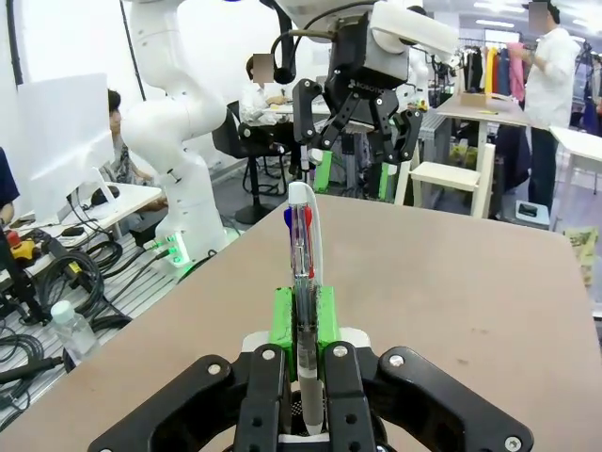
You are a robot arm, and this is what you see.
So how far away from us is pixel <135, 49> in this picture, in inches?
22.5 in

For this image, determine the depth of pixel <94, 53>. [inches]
70.3 in

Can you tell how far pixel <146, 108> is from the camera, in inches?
23.6 in

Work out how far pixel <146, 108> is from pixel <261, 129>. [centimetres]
172.9 cm

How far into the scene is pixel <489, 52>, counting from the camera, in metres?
2.745 m

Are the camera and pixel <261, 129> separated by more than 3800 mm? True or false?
false

